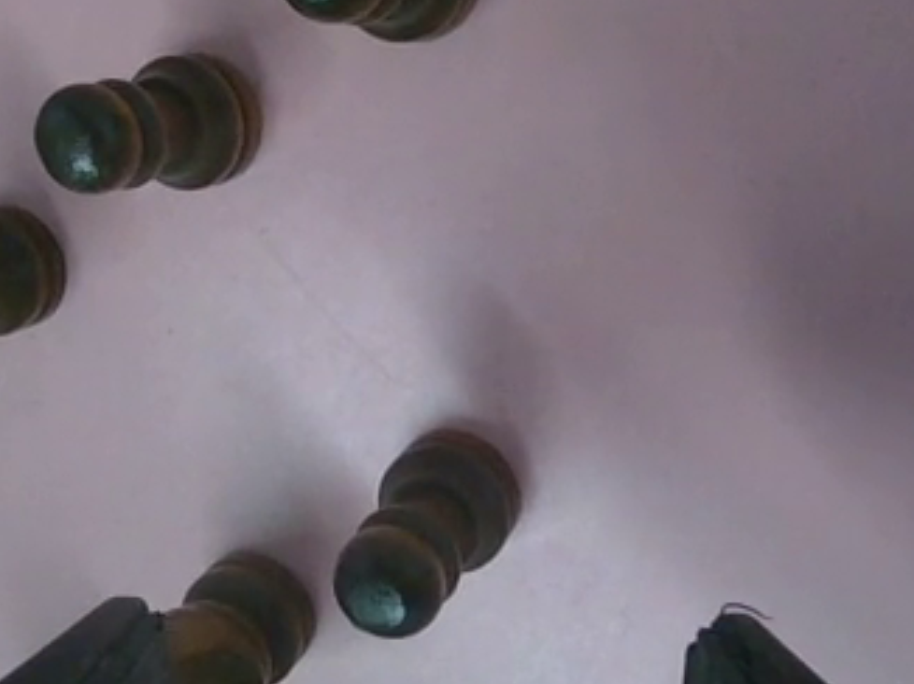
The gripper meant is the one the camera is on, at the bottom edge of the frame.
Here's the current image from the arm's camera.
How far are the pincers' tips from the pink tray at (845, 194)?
0.062 metres
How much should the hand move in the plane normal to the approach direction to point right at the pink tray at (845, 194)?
0.041 metres right, 0.031 metres up
